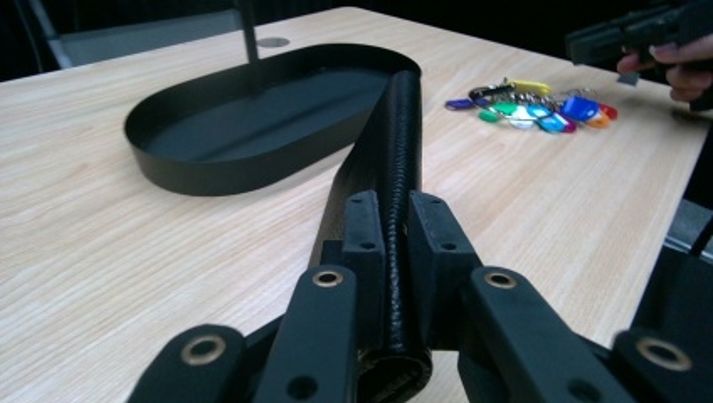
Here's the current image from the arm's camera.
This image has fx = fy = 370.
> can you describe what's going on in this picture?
a black gripper is holding a dark, leathery-looking item with a stitched or ridged edge above a light wood table. there's a black tray with rounded ends behind it and a pile of colorful key tags to the right. at the far right, someone's hand is holding a black device near the tags.
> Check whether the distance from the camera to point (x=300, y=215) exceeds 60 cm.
No.
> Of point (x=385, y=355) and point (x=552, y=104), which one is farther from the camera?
point (x=552, y=104)
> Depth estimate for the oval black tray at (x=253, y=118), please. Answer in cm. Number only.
35.8
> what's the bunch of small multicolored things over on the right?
a bunch of colorful key tags on rings
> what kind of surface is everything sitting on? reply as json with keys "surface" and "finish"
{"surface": "table", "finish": "light wood grain"}
